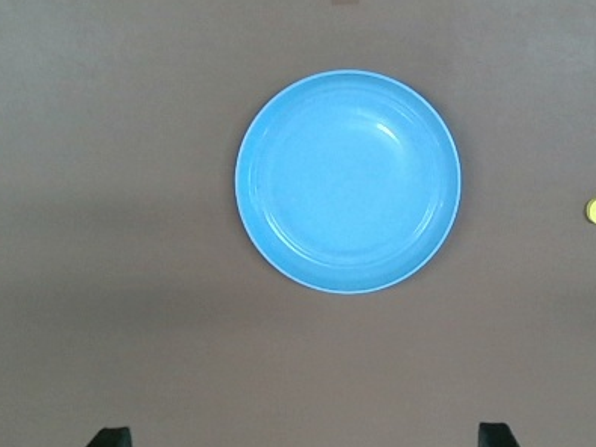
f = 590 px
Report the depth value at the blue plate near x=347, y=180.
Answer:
approximately 53.3 cm
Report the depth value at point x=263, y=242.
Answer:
approximately 53.4 cm
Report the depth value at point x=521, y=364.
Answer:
approximately 55.9 cm
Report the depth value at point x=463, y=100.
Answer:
approximately 51.6 cm
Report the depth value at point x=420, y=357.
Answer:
approximately 56.5 cm
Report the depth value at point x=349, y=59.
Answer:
approximately 51.7 cm
